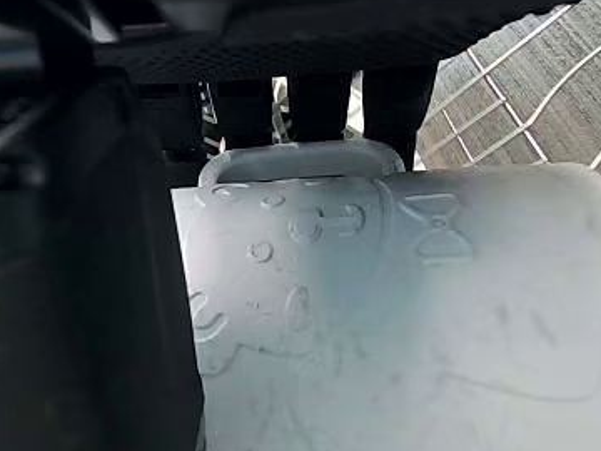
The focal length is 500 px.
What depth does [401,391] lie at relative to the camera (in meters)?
0.08

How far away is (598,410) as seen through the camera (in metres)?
0.08

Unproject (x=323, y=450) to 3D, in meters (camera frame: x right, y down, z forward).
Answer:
(0.004, 0.037, 0.082)

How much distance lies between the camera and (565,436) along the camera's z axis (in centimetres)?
7.9

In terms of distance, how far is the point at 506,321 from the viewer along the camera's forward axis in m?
0.08

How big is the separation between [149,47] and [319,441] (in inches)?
2.60

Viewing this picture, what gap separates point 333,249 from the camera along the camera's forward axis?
89mm

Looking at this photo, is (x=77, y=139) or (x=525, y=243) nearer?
(x=77, y=139)

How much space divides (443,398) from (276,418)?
27mm

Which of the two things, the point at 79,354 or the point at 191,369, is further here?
the point at 191,369

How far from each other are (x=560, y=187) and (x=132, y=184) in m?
0.07

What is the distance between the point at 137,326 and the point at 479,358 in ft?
0.18

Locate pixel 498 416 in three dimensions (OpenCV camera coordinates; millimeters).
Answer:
(31, 30, 80)

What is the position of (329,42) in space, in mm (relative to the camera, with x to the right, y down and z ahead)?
(4, -27, 73)

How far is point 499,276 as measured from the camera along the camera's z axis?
0.277ft

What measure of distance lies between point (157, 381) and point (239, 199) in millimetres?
44

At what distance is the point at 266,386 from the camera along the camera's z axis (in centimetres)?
8.4

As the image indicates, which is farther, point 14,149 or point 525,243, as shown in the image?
point 525,243

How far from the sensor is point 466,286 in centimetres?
8.4

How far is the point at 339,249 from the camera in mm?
89
